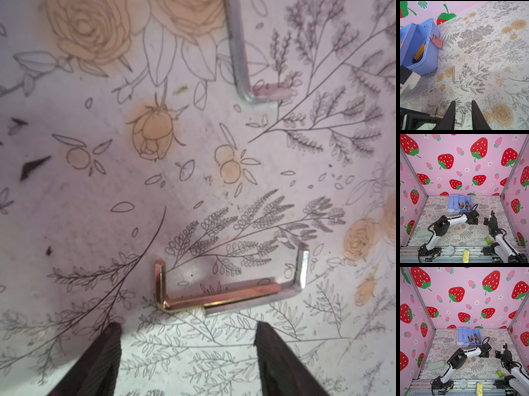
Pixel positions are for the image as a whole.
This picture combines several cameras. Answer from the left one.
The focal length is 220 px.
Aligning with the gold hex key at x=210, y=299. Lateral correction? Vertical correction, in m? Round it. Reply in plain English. To point right at the gold hex key at x=210, y=299, I need to shift 0.01 m to the right and 0.00 m up.
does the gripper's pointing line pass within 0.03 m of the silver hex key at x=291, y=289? no
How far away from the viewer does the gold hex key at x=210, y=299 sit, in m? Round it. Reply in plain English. The distance between the camera and the gold hex key at x=210, y=299 comes out to 0.11 m.
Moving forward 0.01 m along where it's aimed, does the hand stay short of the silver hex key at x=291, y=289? yes
